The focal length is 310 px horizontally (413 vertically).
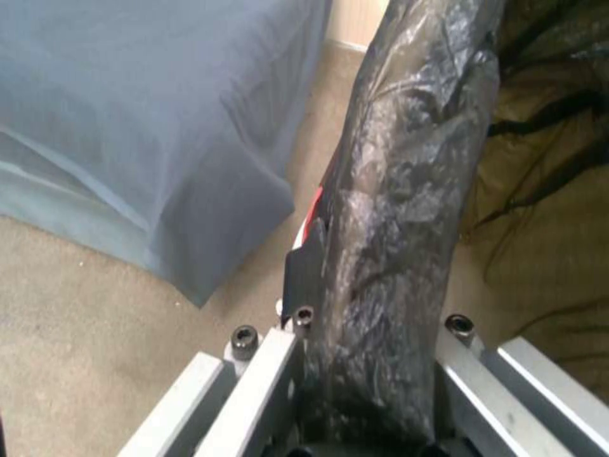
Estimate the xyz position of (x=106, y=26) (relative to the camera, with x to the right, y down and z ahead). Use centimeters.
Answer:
(-21.6, -17.1, 33.5)

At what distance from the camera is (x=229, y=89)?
31.7cm

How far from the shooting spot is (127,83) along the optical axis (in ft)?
0.940

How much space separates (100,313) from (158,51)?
0.352 metres

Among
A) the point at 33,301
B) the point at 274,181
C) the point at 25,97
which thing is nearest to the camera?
the point at 25,97

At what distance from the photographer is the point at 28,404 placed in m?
0.428

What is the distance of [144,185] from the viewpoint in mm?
298

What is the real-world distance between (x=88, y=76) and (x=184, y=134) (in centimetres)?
9.8

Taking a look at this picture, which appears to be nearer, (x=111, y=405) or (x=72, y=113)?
(x=72, y=113)

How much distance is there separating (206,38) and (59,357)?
1.368 ft

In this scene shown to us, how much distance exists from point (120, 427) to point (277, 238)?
0.334 metres

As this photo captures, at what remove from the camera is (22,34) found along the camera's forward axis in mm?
311

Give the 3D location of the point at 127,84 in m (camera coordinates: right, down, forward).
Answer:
(-0.164, -0.105, 0.286)

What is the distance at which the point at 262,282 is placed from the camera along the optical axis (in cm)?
55.4

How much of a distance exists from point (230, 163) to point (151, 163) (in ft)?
0.248

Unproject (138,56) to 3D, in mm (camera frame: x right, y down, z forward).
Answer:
(-167, -135, 309)

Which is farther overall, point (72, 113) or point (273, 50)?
point (273, 50)

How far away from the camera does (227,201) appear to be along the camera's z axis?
1.120 feet

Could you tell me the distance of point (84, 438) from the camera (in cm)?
41.2

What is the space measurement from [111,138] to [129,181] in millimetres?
33

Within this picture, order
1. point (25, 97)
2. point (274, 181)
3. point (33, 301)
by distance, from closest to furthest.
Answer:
point (25, 97) → point (274, 181) → point (33, 301)

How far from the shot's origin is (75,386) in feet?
1.457
